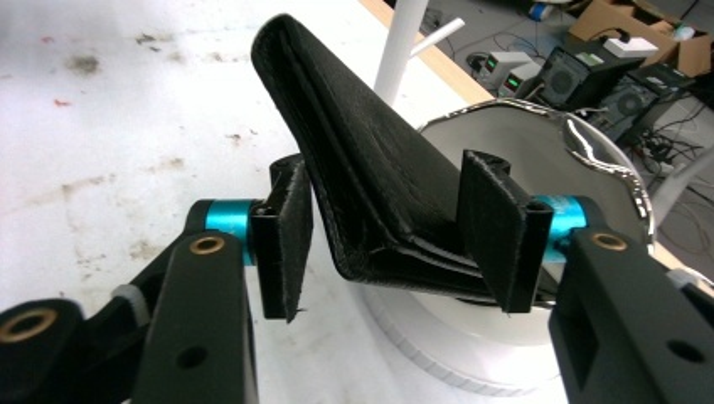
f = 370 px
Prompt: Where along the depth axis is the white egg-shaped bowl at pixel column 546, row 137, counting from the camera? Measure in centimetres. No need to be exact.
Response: ~21 cm

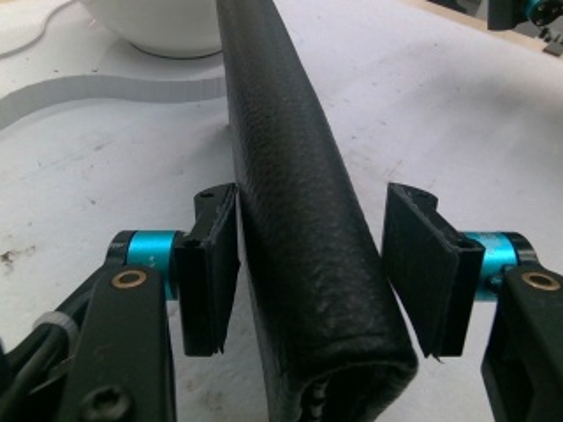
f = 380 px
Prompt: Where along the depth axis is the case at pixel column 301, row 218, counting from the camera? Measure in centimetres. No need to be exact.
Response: ~9 cm

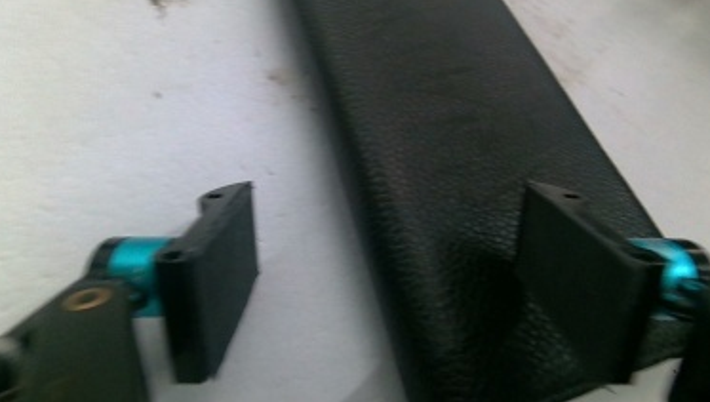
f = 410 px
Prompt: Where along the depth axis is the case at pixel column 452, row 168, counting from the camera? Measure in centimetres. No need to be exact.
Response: ~11 cm

